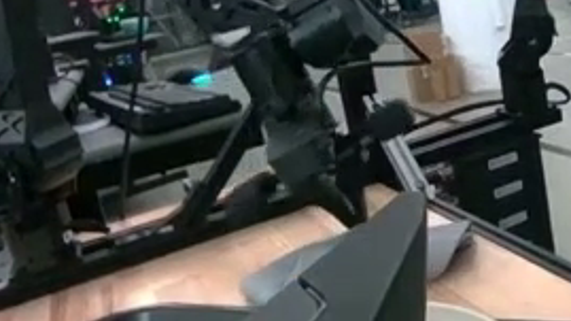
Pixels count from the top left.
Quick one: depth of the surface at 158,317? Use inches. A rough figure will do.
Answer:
23 in
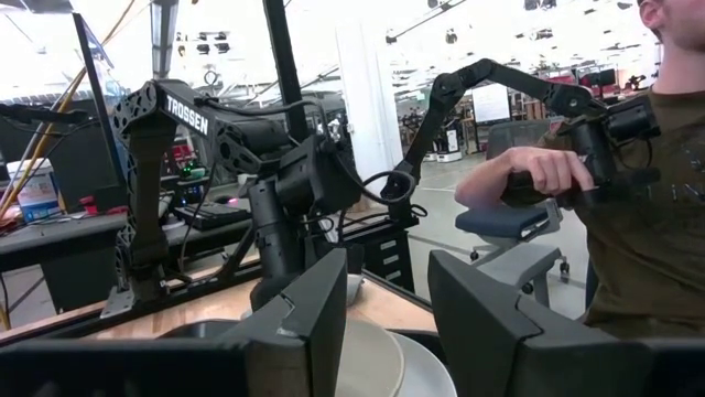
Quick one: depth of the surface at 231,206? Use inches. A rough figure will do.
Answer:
44 in
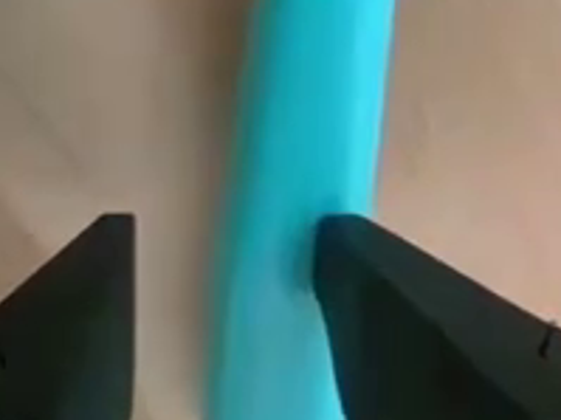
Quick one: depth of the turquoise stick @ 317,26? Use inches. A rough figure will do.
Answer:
4 in
